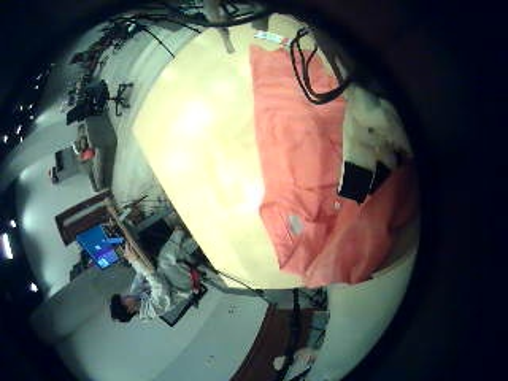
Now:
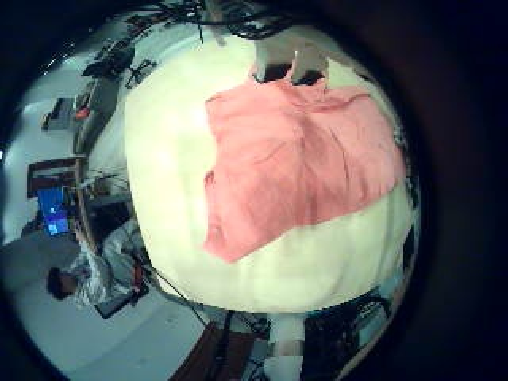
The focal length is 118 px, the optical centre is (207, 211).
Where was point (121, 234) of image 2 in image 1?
[171, 246]
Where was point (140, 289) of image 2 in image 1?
[199, 291]
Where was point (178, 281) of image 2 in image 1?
[242, 275]
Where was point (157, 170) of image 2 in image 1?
[200, 189]
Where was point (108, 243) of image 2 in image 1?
[162, 258]
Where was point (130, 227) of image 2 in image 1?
[178, 238]
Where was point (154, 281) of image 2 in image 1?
[209, 280]
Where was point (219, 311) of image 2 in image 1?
[280, 292]
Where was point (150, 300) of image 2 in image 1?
[210, 298]
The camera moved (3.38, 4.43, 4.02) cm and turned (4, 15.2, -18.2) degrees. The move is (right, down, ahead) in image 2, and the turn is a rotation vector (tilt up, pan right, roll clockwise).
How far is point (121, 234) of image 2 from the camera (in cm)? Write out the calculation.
Same point in image 1: (171, 246)
Lens distortion: too large to triangulate
Estimated depth ≈ 84.0 cm
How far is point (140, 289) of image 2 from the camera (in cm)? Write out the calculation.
Same point in image 1: (199, 291)
Lens distortion: too large to triangulate
Estimated depth ≈ 112.1 cm
